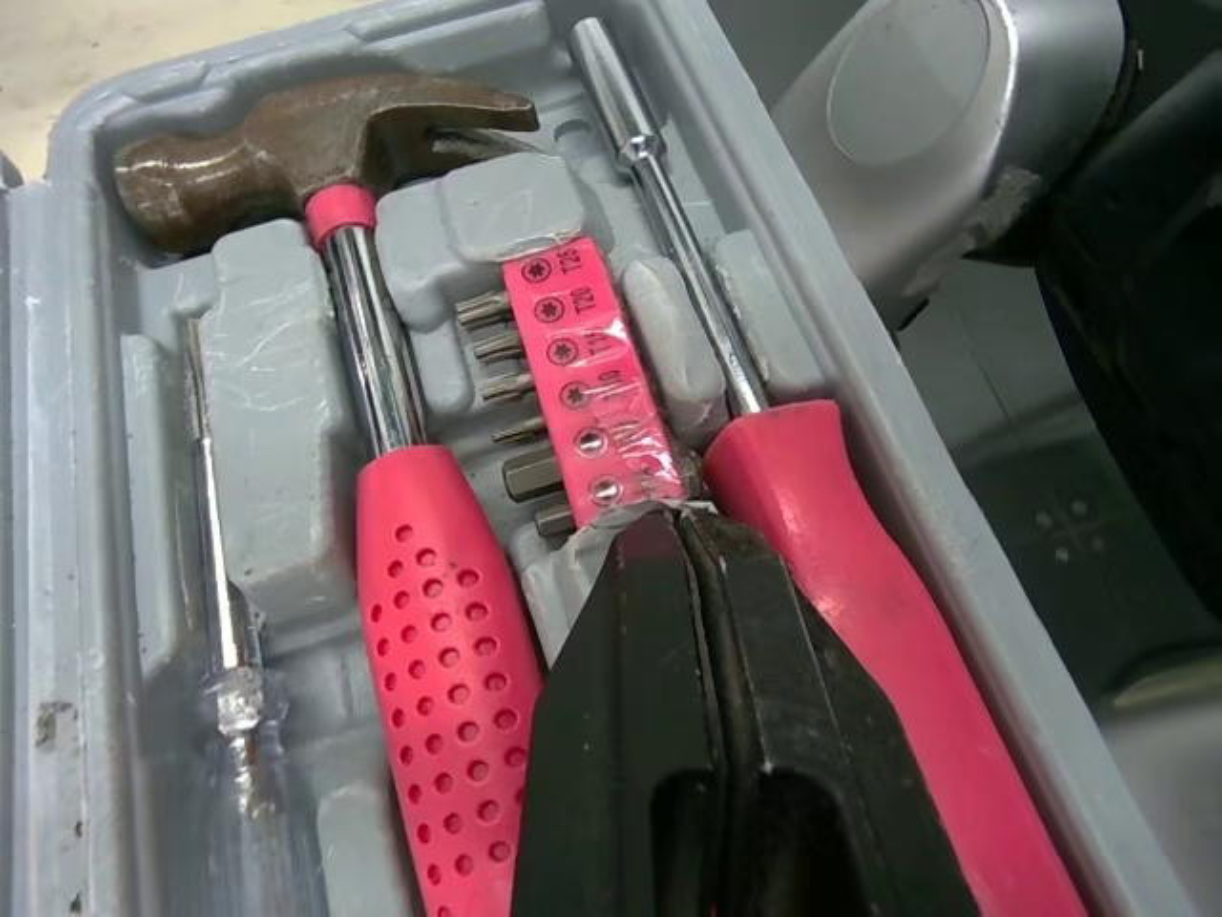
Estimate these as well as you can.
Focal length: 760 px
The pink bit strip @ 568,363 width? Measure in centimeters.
1.5
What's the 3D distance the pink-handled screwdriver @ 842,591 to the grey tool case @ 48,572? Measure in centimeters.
10.3
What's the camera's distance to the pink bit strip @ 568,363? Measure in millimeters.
111
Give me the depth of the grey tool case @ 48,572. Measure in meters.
0.099
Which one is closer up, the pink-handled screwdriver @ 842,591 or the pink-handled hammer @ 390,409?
pink-handled screwdriver
